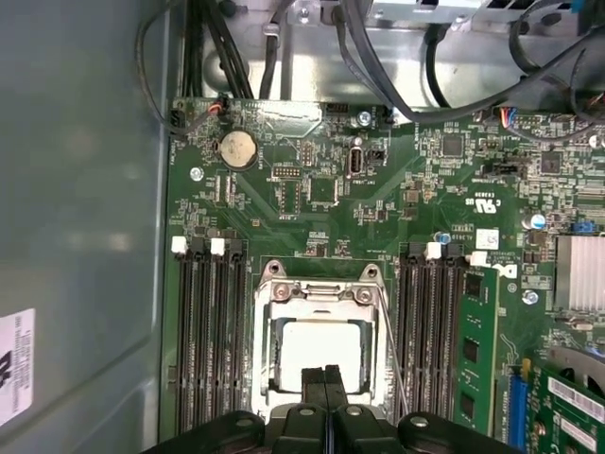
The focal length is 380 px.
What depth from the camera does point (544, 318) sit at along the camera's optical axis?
21.5cm

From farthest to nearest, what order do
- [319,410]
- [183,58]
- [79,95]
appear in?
1. [183,58]
2. [79,95]
3. [319,410]

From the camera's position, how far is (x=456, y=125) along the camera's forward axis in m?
0.215

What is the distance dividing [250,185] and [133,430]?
142 mm

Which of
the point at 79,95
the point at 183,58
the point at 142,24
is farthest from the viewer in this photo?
the point at 183,58

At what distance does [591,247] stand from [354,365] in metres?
0.148

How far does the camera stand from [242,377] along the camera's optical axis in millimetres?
213

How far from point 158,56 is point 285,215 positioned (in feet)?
0.356

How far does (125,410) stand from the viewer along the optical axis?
0.581 ft

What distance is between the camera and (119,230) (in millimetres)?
165

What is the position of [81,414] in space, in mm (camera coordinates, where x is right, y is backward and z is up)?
(-82, -139, -69)

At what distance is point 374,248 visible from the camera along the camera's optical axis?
0.215 m

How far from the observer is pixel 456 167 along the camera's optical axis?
215 millimetres

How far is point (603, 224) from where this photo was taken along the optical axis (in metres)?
0.216

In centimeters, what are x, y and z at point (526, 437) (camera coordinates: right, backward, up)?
(12.4, -20.4, -11.4)

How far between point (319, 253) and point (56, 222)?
0.429ft

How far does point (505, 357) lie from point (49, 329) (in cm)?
22.5

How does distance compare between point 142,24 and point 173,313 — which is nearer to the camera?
point 142,24

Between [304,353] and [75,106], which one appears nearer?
[75,106]

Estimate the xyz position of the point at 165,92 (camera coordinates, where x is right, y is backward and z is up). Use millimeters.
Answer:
(-75, -207, 77)

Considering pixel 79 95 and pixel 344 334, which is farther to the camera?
pixel 344 334

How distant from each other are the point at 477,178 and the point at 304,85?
11.6cm

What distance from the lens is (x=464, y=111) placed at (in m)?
0.207
